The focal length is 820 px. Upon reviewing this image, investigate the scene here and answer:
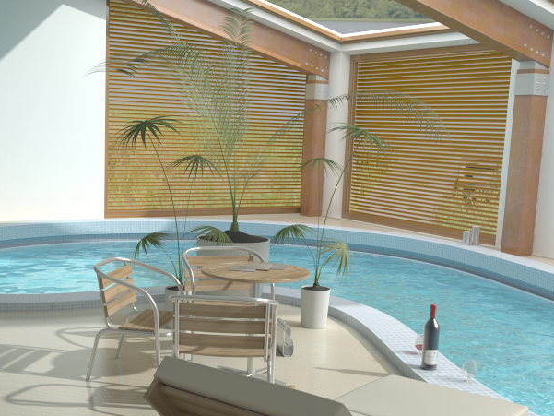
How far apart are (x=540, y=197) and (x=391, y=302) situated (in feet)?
11.4

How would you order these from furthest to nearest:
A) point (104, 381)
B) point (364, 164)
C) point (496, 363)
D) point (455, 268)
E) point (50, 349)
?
point (364, 164)
point (455, 268)
point (496, 363)
point (50, 349)
point (104, 381)

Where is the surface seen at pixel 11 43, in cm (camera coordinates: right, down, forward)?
(-410, -253, 1262)

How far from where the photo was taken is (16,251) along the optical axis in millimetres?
11637

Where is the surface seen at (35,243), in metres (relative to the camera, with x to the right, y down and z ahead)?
(-3.70, 0.55, 12.34)

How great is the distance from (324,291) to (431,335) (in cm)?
147

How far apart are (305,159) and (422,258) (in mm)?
4070

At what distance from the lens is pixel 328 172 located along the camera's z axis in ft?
51.2

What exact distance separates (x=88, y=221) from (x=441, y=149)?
5.89 metres

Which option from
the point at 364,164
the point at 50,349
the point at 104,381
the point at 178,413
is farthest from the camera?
the point at 364,164

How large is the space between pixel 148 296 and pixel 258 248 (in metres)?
2.26

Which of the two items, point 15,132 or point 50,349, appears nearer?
point 50,349

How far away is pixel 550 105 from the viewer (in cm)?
1139

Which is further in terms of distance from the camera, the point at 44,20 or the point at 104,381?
the point at 44,20

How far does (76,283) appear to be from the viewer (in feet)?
31.1

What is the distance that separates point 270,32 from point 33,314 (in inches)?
359

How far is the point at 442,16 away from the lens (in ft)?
34.0

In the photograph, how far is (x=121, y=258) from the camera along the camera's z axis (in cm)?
549

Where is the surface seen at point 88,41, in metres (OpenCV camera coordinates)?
(-3.06, -2.69, 13.28)

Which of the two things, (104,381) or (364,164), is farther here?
(364,164)

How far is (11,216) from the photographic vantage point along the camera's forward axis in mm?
12859

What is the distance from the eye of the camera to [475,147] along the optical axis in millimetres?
13144

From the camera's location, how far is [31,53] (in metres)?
12.8
